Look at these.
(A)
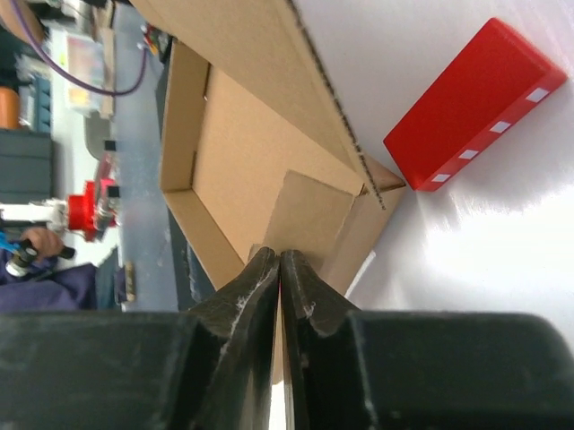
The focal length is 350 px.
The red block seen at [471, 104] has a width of 3.1 centimetres.
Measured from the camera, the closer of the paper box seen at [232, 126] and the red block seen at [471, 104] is the red block.
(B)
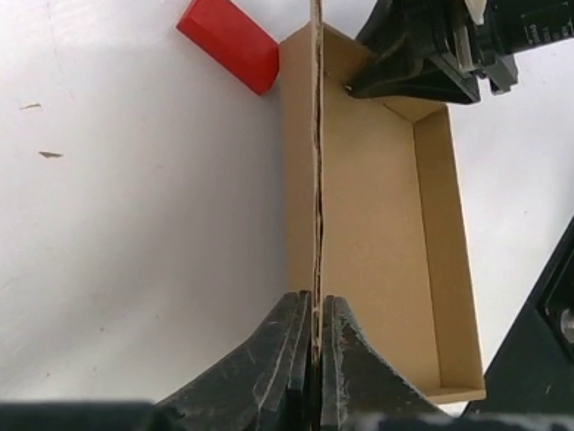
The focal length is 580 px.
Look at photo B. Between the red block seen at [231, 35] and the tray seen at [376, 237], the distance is 14.3 centimetres.
